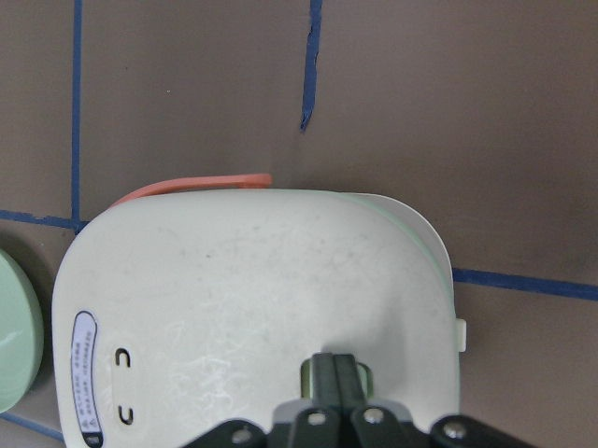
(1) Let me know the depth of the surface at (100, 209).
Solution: Approx. 42.6 cm.
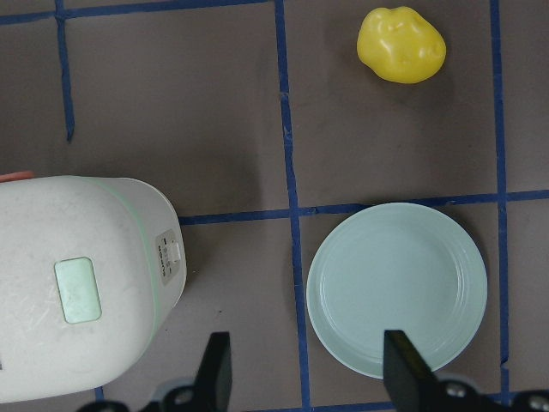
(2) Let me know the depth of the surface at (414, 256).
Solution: Approx. 45.6 cm.
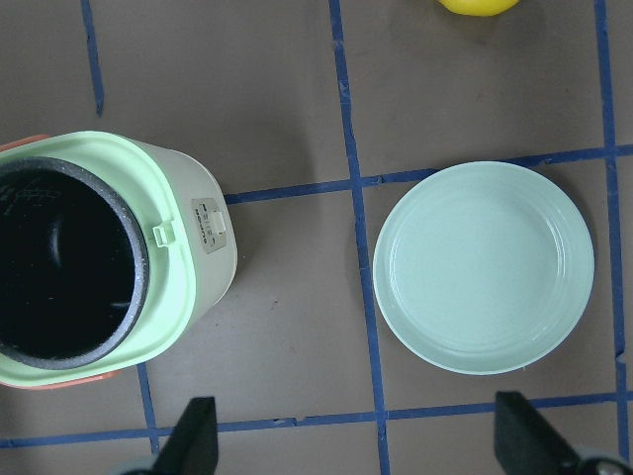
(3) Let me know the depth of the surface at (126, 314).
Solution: Approx. 29.7 cm.
